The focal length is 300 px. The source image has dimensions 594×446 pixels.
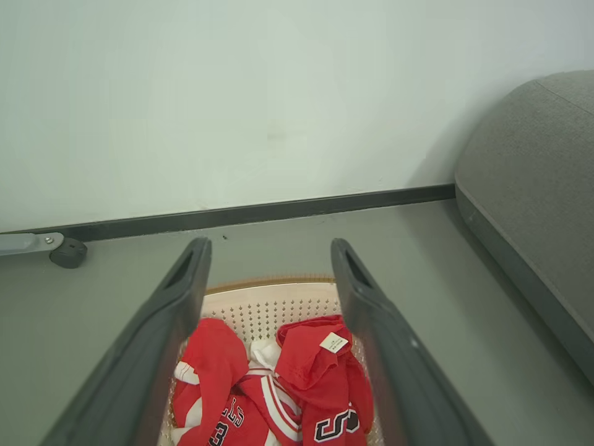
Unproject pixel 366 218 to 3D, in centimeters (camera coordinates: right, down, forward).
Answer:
(16.4, -0.9, 72.1)

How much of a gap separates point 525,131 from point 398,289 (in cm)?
33.6

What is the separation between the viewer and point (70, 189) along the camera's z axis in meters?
0.522

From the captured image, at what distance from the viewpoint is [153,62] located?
42.5 cm

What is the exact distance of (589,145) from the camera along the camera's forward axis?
1.407 ft

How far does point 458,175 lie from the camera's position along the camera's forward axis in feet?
2.140

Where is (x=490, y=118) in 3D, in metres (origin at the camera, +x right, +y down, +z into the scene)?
(0.356, -0.192, 0.581)

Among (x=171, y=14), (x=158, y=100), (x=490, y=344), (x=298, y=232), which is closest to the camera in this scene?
(x=171, y=14)

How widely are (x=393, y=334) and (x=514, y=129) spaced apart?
0.594 m

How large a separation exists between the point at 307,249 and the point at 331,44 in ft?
1.229

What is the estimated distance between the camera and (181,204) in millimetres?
611

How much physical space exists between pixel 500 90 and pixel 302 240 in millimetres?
479

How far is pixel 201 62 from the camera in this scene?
443 millimetres

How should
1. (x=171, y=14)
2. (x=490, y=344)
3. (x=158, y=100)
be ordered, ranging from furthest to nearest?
(x=490, y=344) → (x=158, y=100) → (x=171, y=14)

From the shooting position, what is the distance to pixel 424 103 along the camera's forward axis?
58.6cm

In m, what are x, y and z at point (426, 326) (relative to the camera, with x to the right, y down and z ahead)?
(0.232, 0.185, 0.547)

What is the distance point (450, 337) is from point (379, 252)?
0.674 ft

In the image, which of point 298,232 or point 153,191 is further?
point 298,232

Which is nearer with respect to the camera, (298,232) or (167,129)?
(167,129)

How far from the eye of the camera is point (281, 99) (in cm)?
51.3

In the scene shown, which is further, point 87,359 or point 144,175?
point 144,175

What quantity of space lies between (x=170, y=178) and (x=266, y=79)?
0.833 ft

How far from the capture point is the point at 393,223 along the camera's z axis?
71.6 cm
